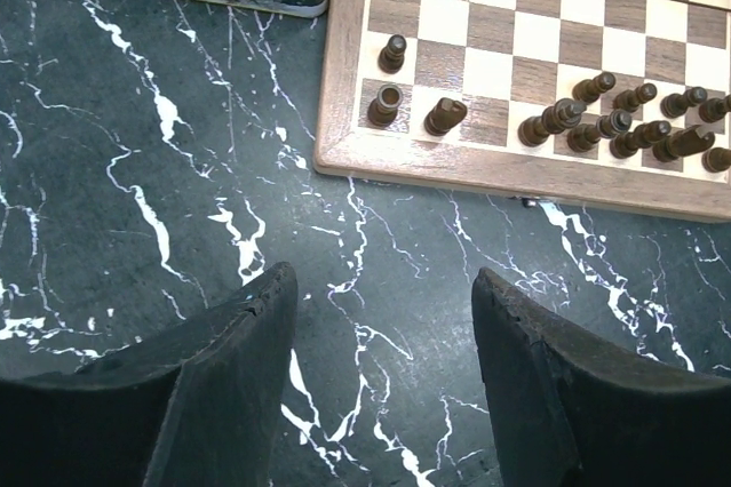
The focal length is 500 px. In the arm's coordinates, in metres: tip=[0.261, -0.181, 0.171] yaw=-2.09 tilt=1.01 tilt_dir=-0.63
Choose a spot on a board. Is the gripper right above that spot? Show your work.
Board: at (511, 30)
Where the gripper would land: (340, 277)
Offset right in the picture: about 0.102 m
Offset up in the picture: about 0.155 m
Picture right, in the arm's axes = (cos(yaw), sin(yaw)) = (cos(-2.09), sin(-2.09)) = (-0.496, -0.868)
Picture up, in the arm's axes = (-sin(yaw), cos(yaw)) = (0.868, -0.496)
Move = offset right * picture right + offset up * picture up = 0.102 * (-0.496, -0.868) + 0.155 * (0.868, -0.496) = (0.084, -0.165) m
Target = tip + move = (0.261, -0.181) + (0.084, -0.165) = (0.345, -0.346) m
Length of the move = sqrt(0.084^2 + (-0.165)^2) = 0.185 m
Lined up (within 0.02 m)? 0.185 >= 0.02, so no
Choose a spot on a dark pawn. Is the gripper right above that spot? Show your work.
Dark pawn: at (717, 106)
Where the gripper would land: (340, 277)
Offset right in the picture: about 0.237 m
Offset up in the picture: about 0.110 m
Picture right, in the arm's axes = (cos(yaw), sin(yaw)) = (cos(-2.09), sin(-2.09)) = (-0.496, -0.868)
Picture up, in the arm's axes = (-sin(yaw), cos(yaw)) = (0.868, -0.496)
Move = offset right * picture right + offset up * picture up = 0.237 * (-0.496, -0.868) + 0.110 * (0.868, -0.496) = (-0.022, -0.260) m
Target = tip + move = (0.261, -0.181) + (-0.022, -0.260) = (0.239, -0.441) m
Length of the move = sqrt((-0.022)^2 + (-0.260)^2) = 0.261 m
Lined up (within 0.02 m)? 0.261 >= 0.02, so no
